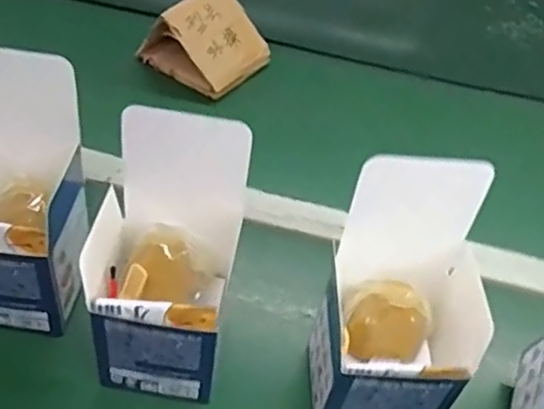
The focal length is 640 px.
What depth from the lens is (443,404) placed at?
412 millimetres

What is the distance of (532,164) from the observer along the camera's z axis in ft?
2.697

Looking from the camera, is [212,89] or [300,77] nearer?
[212,89]

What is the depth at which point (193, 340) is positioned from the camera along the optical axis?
0.392m

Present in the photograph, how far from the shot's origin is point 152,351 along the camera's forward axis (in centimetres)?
40.7

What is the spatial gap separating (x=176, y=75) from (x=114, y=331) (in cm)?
41.9

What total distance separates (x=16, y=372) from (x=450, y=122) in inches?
22.82

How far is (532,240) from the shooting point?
0.852 m

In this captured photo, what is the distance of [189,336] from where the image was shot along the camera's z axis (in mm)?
390

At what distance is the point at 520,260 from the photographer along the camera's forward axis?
1.889 ft

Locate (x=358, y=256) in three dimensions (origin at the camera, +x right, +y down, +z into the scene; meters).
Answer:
(0.057, 0.035, 0.426)

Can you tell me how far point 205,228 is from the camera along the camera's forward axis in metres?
0.425

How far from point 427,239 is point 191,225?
15.5cm

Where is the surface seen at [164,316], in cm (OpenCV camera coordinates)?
(-6.7, 6.9, 39.0)

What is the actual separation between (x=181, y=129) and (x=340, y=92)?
44.4 cm

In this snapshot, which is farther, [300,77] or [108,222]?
[300,77]

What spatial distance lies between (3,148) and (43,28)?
59.0 centimetres

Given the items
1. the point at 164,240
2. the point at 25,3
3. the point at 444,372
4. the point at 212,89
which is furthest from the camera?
the point at 25,3

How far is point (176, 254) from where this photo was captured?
1.390ft

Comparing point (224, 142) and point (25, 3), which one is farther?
point (25, 3)

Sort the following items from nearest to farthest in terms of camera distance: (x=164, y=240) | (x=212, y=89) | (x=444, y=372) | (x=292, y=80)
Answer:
(x=444, y=372) < (x=164, y=240) < (x=212, y=89) < (x=292, y=80)

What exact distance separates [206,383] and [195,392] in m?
0.012

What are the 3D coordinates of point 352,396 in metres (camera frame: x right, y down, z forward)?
(0.051, 0.122, 0.400)
